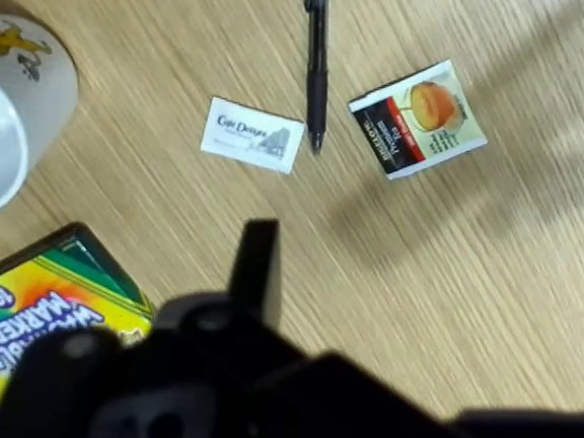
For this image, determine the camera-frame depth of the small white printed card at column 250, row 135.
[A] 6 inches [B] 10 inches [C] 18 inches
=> C
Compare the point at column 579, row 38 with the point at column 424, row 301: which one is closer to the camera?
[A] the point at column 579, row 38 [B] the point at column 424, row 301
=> A
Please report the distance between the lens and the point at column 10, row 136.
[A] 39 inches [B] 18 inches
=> B
